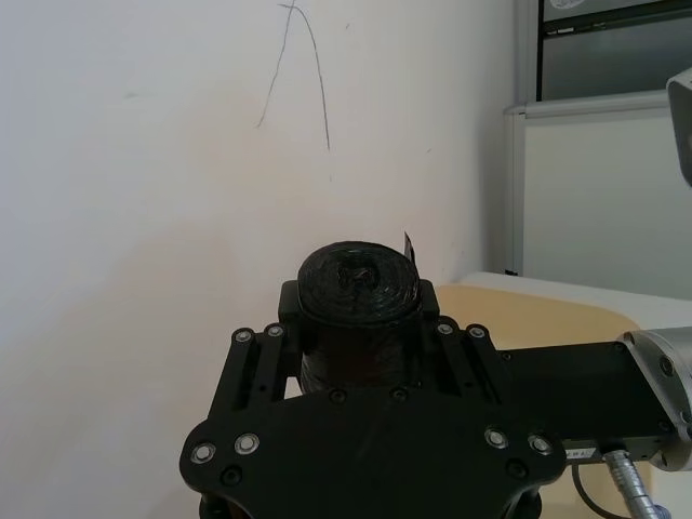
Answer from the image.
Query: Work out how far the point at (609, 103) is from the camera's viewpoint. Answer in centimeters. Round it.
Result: approximately 60 cm
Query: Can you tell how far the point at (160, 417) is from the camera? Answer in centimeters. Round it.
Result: approximately 25 cm
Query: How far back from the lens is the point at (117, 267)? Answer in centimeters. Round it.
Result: approximately 22 cm
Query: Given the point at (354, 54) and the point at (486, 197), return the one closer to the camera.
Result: the point at (354, 54)
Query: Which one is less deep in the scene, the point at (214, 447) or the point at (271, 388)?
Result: the point at (214, 447)
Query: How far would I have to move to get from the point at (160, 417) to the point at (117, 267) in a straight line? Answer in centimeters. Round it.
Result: approximately 10 cm
